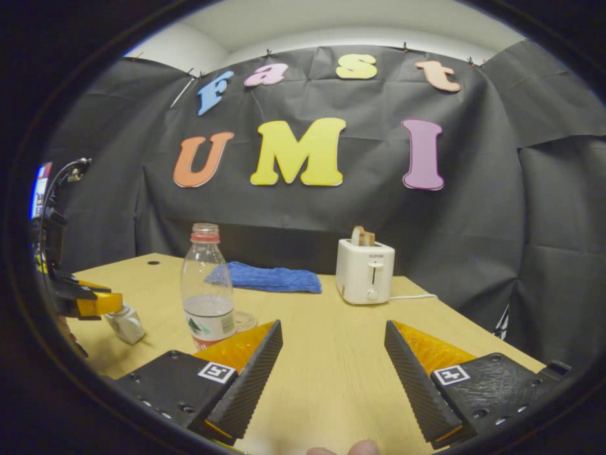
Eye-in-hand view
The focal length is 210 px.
camera-to-point (281,118) distance ... 755 mm
dist point (281,93) to point (324,185) ... 556 mm
farthest of point (498,319) and point (322,338) ... Point (498,319)
point (362,298) distance to camera ... 445 mm
